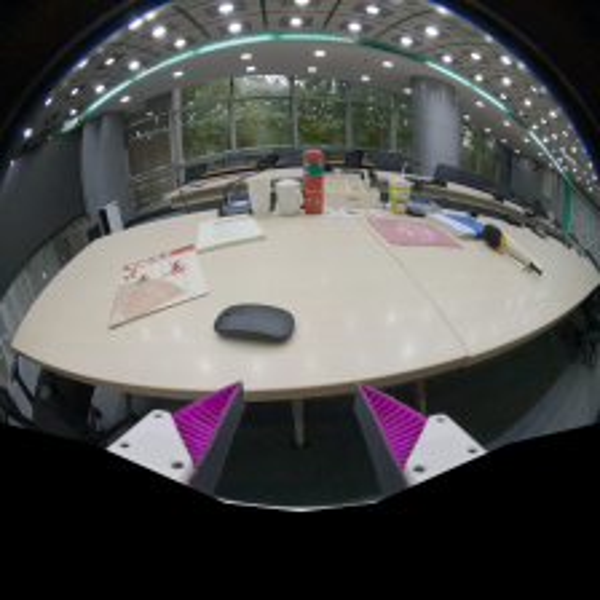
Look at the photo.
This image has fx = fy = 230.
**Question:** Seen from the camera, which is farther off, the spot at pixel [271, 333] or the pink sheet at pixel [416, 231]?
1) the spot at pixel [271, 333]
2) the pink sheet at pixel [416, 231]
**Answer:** 2

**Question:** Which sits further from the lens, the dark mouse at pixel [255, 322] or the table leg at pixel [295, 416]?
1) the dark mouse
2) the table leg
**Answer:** 2

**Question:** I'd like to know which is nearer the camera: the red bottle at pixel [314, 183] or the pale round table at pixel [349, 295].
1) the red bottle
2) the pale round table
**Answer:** 2

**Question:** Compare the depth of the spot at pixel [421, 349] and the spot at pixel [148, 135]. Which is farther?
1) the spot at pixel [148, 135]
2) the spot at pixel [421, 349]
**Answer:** 1

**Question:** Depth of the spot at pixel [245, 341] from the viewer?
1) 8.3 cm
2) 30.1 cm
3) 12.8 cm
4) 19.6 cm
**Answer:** 2

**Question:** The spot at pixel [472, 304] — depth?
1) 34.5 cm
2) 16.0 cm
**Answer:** 1

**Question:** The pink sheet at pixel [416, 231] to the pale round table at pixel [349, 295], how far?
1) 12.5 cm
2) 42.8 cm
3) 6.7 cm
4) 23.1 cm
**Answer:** 2

